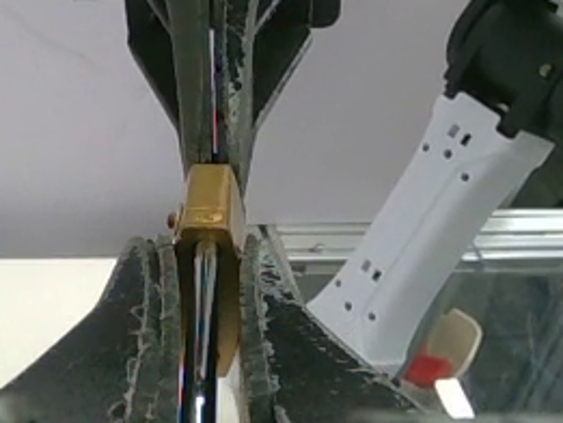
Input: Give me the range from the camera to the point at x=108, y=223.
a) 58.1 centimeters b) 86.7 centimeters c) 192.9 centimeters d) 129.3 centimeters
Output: b) 86.7 centimeters
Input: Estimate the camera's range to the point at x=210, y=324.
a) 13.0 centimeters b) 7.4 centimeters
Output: a) 13.0 centimeters
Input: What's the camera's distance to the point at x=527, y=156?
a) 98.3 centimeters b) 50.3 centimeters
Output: b) 50.3 centimeters
